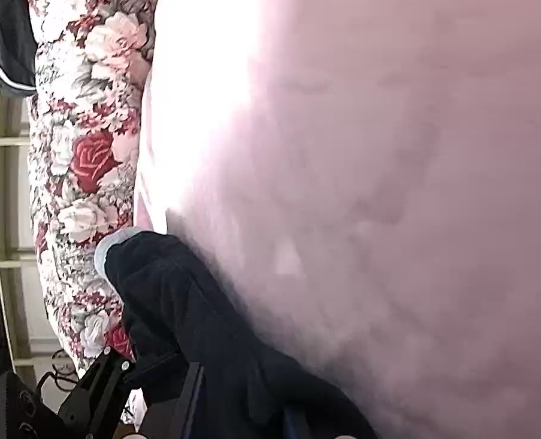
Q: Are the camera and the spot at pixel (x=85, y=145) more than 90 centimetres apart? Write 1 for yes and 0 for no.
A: 0
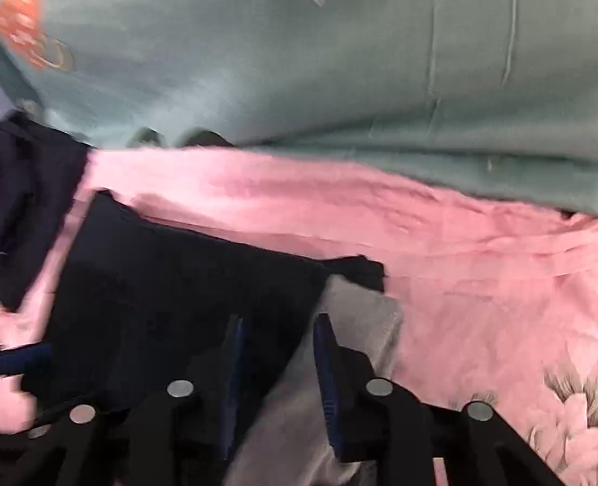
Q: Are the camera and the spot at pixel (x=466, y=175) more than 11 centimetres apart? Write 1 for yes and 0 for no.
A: 1
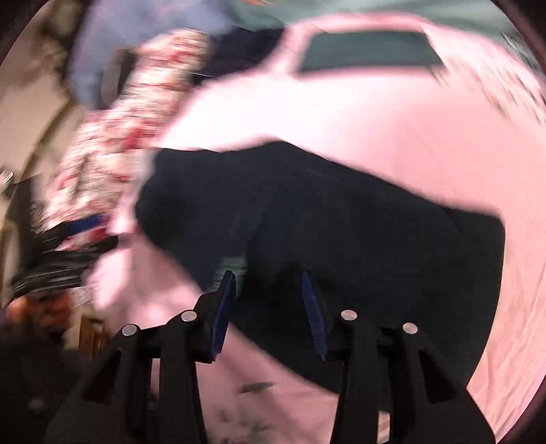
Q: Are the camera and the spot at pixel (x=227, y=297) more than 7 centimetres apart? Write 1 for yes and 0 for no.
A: 1
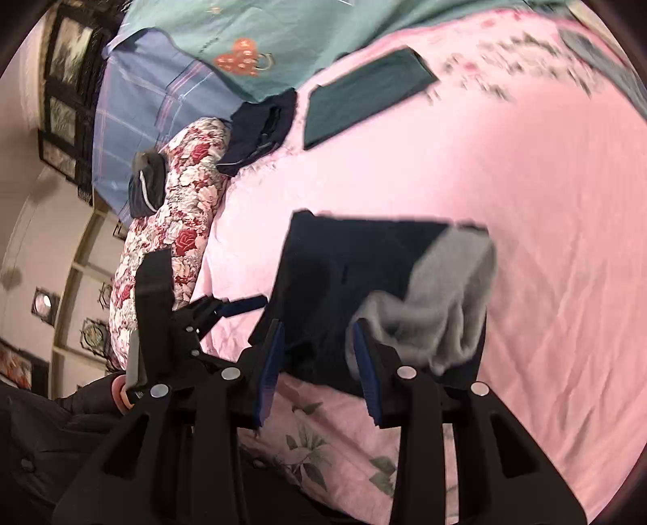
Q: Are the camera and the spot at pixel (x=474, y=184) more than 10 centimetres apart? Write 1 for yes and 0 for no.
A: 1
